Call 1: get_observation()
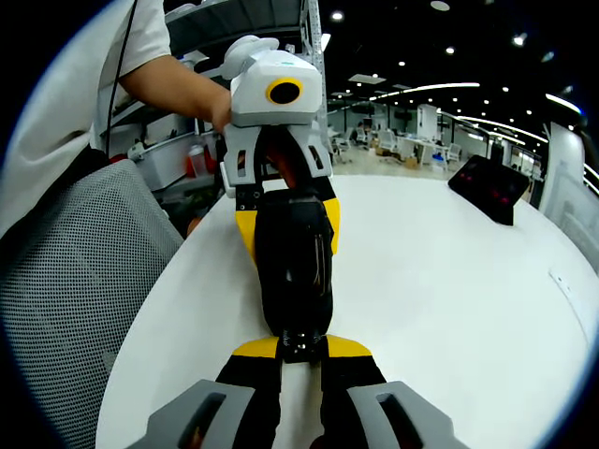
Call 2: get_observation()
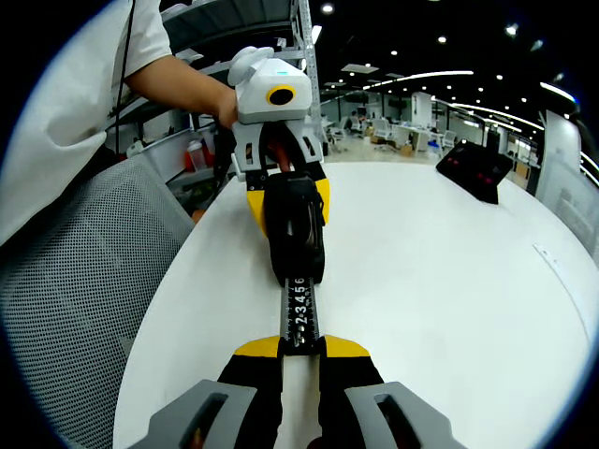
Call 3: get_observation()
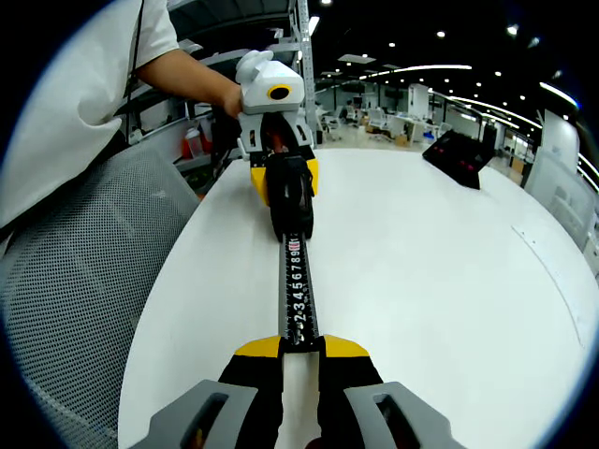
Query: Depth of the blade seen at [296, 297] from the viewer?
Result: 151 mm
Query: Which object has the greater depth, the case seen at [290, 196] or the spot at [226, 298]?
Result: The case seen at [290, 196]
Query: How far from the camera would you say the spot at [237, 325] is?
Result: 139 mm
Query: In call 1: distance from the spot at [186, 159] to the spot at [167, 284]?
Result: 1279 mm
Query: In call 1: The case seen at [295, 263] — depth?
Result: 112 mm
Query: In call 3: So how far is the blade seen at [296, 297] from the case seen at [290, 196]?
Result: 100 mm
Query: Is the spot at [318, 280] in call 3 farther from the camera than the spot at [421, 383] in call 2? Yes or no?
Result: Yes
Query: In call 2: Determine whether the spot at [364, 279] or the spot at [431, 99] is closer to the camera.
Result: The spot at [364, 279]
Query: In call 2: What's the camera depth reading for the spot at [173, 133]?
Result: 987 mm
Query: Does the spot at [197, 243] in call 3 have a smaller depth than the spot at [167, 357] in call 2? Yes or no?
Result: No
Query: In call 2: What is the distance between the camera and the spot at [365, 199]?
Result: 319 mm
